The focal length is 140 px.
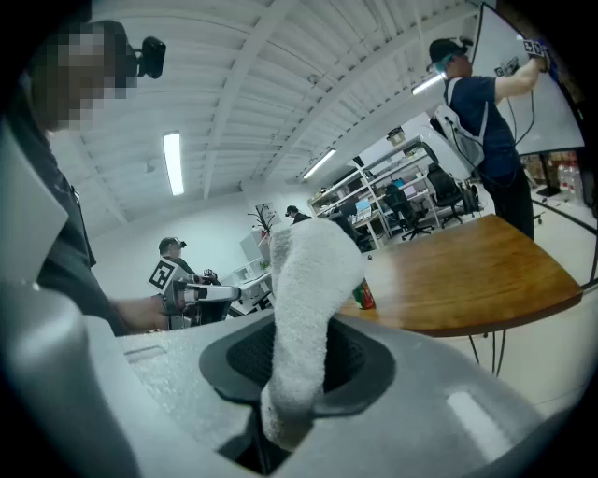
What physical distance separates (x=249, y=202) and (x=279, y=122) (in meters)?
1.883

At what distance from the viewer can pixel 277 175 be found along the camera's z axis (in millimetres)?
3863

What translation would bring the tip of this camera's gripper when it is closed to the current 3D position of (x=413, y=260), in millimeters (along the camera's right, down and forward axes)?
(475, 30, 387)

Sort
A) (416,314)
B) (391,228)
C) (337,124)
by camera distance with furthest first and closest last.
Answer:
(391,228) > (337,124) > (416,314)

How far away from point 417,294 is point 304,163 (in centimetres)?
431.2

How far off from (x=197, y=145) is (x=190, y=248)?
6.056ft

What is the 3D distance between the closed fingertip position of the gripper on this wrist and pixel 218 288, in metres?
0.200

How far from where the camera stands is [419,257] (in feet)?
1.588

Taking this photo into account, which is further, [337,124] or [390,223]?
[390,223]

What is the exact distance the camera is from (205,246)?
8.127 ft

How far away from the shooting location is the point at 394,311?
321 mm

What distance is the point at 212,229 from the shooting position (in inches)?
104.47

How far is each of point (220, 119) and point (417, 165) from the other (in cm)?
487.6

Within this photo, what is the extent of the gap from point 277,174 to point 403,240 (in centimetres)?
356.7

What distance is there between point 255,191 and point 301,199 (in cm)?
146.9

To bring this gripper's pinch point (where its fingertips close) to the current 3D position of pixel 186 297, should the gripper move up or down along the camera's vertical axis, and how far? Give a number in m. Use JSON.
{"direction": "down", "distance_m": 0.055}

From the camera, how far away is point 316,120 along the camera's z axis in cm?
209.8

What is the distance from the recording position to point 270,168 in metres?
3.194

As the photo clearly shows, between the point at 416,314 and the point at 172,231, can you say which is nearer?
the point at 416,314

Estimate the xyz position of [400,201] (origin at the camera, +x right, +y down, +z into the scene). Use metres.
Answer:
(1.694, -0.666, 2.072)

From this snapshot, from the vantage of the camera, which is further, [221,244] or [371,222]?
[371,222]

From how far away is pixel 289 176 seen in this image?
166.57 inches

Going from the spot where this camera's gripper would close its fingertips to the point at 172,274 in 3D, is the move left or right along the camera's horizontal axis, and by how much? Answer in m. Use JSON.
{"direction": "left", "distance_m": 0.238}

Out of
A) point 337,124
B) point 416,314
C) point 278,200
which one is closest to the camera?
point 416,314

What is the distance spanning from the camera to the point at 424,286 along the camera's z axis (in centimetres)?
33.0

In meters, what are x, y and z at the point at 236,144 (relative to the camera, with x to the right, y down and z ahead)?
(-1.133, -1.691, 2.071)

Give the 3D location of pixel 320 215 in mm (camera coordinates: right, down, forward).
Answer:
(614, -775, 4310)
